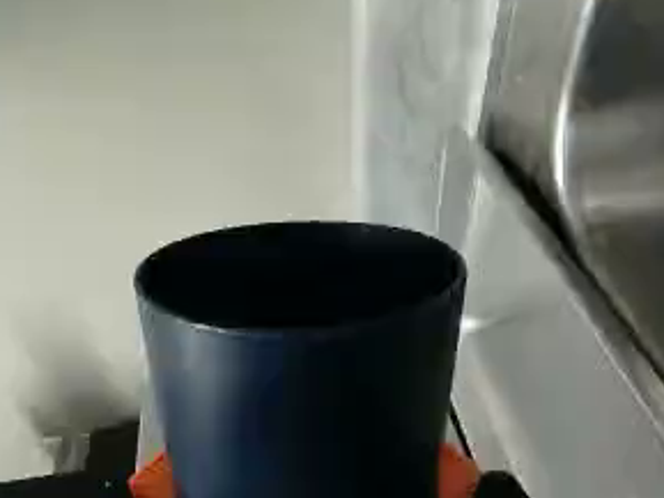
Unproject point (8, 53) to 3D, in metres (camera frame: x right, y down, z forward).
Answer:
(-0.239, -0.142, 0.425)

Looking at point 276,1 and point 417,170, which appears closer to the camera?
point 276,1

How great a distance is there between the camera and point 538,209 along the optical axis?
37.8 centimetres

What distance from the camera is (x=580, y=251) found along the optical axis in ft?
1.08

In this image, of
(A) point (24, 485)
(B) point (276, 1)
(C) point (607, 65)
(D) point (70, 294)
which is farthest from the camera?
(D) point (70, 294)

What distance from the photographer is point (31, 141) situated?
18.17 inches

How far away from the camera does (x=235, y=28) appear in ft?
1.46

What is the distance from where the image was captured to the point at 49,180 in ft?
1.58

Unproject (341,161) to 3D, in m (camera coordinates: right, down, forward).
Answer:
(0.008, -0.075, 0.518)

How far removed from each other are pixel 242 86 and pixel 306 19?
0.07m

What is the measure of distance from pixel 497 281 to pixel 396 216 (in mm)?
124

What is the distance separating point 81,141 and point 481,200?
0.33m

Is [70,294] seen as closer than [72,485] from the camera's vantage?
No

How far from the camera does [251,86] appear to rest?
0.47m

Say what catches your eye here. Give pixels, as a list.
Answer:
- shallow tray [582,405]
- cup [306,448]

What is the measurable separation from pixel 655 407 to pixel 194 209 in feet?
1.34

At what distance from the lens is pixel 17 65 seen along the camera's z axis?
16.93 inches

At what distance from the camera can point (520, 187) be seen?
1.314 feet
